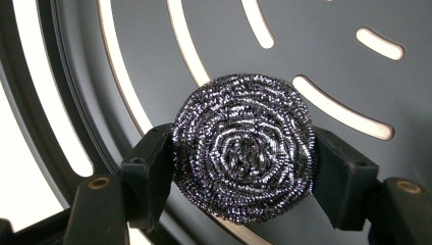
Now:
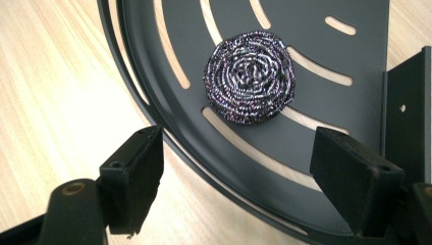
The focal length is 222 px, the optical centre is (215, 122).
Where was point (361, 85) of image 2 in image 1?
[404, 138]
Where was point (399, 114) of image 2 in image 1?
out of view
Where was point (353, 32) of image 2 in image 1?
[398, 54]
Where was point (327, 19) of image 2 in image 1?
[360, 34]
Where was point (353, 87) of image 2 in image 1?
[391, 141]
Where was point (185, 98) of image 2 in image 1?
hidden
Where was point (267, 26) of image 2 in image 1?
[268, 43]
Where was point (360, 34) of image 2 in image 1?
[408, 58]
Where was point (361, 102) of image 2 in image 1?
[402, 163]
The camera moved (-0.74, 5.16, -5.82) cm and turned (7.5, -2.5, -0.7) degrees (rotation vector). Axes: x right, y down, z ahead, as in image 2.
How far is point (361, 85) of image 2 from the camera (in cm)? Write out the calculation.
In image 1: (404, 138)
Lens distortion: small
With the camera's turn undone = (404, 138) rotated by (-7.5, 2.5, 0.7) degrees = (425, 171)
Disparity in y = 171 - 85 = 86 px
Pixels from centre = 171 - 122 = 49 px
Depth = (focal length * move down - pixels from centre * move ahead) / disparity = (222 * 5.16 - 49 * (-5.82)) / 86 = (1145.52 - (-285.18)) / 86 = 1430.7 / 86 = 16.6 cm
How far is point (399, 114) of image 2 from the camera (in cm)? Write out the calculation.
In image 1: out of view, so can't triangulate
Depth by eye ~ 14.6 cm
